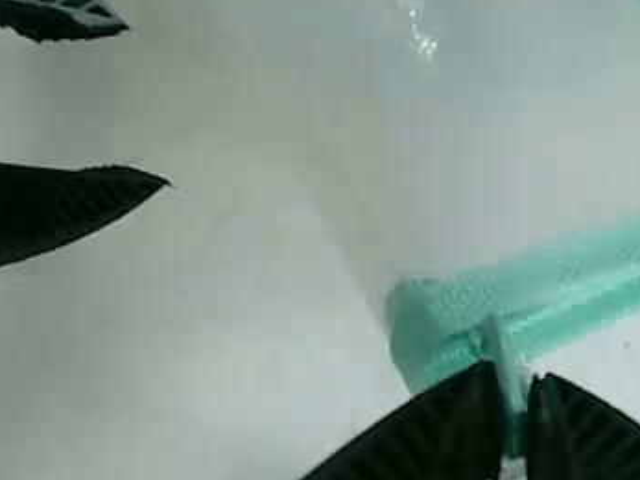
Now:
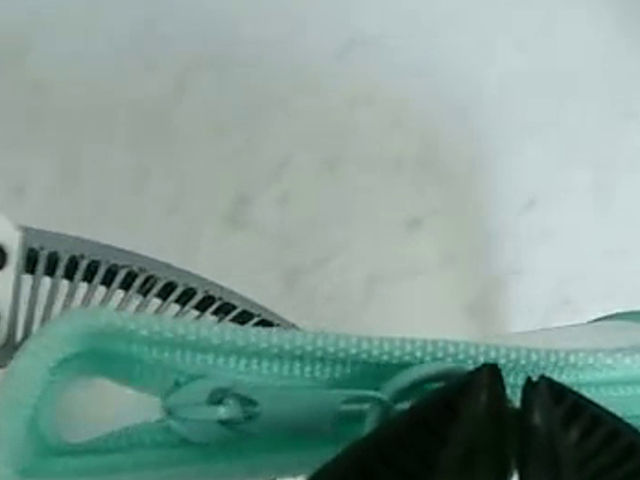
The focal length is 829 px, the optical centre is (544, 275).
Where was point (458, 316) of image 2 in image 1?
[406, 90]
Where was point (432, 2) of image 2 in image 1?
out of view
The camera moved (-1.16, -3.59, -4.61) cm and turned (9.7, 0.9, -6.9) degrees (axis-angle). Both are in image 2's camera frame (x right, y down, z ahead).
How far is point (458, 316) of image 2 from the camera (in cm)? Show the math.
In image 1: (406, 90)
Lens distortion: small
Without the rotation = (406, 90) rotated by (-9.7, -0.9, 6.9) degrees = (411, 217)
Shift in y = 217 − 316 = -99 px
Pixels from centre = 217 − 275 = -58 px
Depth = (focal length × move down − pixels from centre × move ahead) / shift = (829 × (-3.59) − (-58) × (-4.61)) / (-99) = (-2976.11 − 267.38) / (-99) = -3243.49 / (-99) = 32.8 cm
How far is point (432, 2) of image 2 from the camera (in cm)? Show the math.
In image 1: out of view, so can't triangulate
Estimated depth ≈ 35.1 cm
